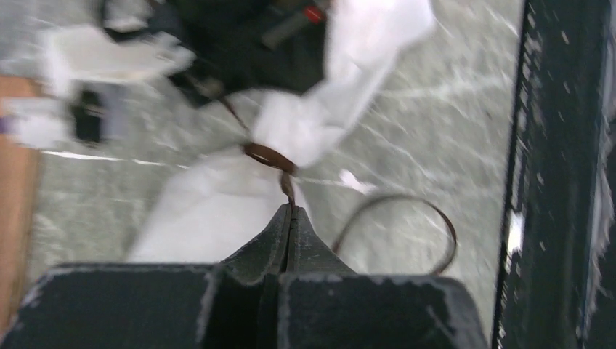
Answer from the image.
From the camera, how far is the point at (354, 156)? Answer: 0.265 m from the camera.
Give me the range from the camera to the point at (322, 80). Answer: Its depth is about 0.241 m.
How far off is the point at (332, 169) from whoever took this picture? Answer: The camera is 0.266 m from the point at (332, 169).
